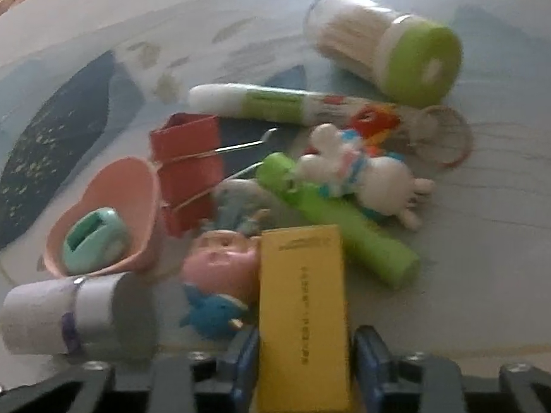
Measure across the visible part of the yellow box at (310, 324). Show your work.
Physical span ≈ 2.5 cm
Edge pixels: (259, 327), (347, 322)
Span in pixels = sqrt((347 - 259)^2 + (327 - 322)^2) = 88 px
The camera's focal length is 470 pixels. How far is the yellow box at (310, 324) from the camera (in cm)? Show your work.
Distance = focal length * physical span / span in pixels = 470 * 2.5 / 88 = 13.4 cm
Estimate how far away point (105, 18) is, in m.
0.385
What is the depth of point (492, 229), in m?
0.185
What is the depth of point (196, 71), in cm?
29.2
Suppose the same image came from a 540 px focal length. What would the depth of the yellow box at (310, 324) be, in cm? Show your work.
Distance = focal length * physical span / span in pixels = 540 * 2.5 / 88 = 15.3 cm
